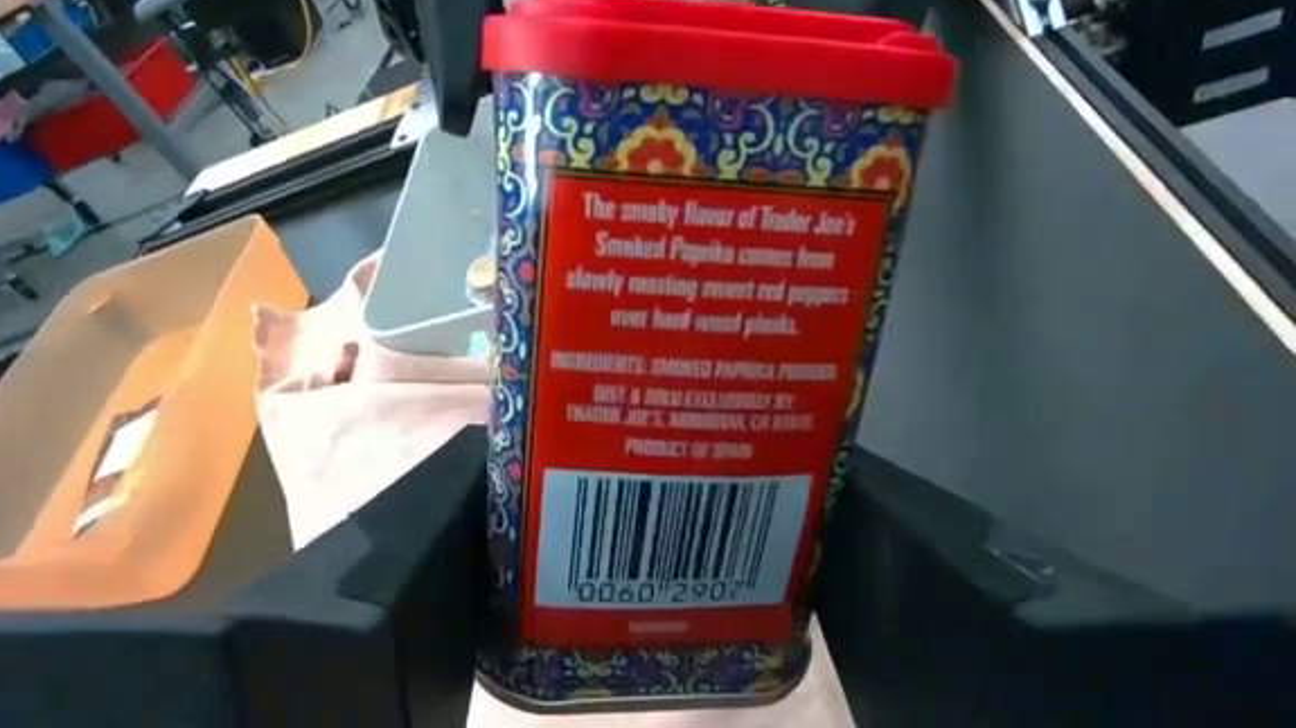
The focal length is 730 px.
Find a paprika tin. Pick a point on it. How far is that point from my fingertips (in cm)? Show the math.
Where the fingertips would meet: at (648, 456), depth ≈ 11.0 cm
Paprika tin: at (699, 345), depth ≈ 7.1 cm
Forward = object depth - fingertip depth = 7.1 - 11.0 = -3.9 cm
Right of the fingertips ≈ 0.1 cm
Down from the fingertips ≈ -1.7 cm
Total distance = √(forward² + right² + down²) = √((-3.9)² + 0.1² + (-1.7)²) = 4.3 cm
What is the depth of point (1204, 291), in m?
0.27
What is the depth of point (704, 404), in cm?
7.3
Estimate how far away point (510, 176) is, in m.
0.07
